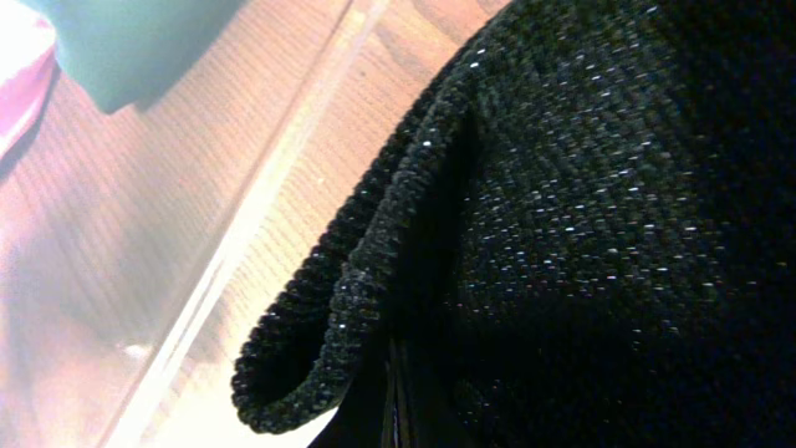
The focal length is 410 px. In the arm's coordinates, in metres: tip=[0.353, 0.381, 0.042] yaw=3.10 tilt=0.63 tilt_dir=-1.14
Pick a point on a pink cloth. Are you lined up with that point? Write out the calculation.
Pink cloth: at (31, 66)
Going straight down, the gripper lands at: (433, 342)
Offset right in the image ≈ -0.216 m
Offset up in the image ≈ 0.131 m
Image right, in the arm's axes = (cos(yaw), sin(yaw)) = (cos(3.10), sin(3.10)) = (-0.999, 0.042)
Image up, in the arm's axes = (-sin(yaw), cos(yaw)) = (-0.042, -0.999)
Move = offset right × image right + offset up × image up = -0.216 × (-0.999, 0.042) + 0.131 × (-0.042, -0.999) = (0.210, -0.140) m
New position = tip + move = (0.353, 0.381) + (0.210, -0.140) = (0.563, 0.241) m
Distance to move = √(0.210² + (-0.140)²) = 0.252 m
Lined up (within 0.02 m)? 0.252 ≥ 0.02, so no
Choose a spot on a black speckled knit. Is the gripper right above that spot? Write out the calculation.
Black speckled knit: at (560, 237)
Going straight down, the gripper lands at: (433, 342)
Offset right in the image ≈ 0.040 m
Offset up in the image ≈ 0.035 m
Image right, in the arm's axes = (cos(yaw), sin(yaw)) = (cos(3.10), sin(3.10)) = (-0.999, 0.042)
Image up, in the arm's axes = (-sin(yaw), cos(yaw)) = (-0.042, -0.999)
Move = offset right × image right + offset up × image up = 0.040 × (-0.999, 0.042) + 0.035 × (-0.042, -0.999) = (-0.041, -0.033) m
New position = tip + move = (0.353, 0.381) + (-0.041, -0.033) = (0.312, 0.348) m
Distance to move = √((-0.041)² + (-0.033)²) = 0.053 m
Lined up (within 0.02 m)? 0.053 ≥ 0.02, so no
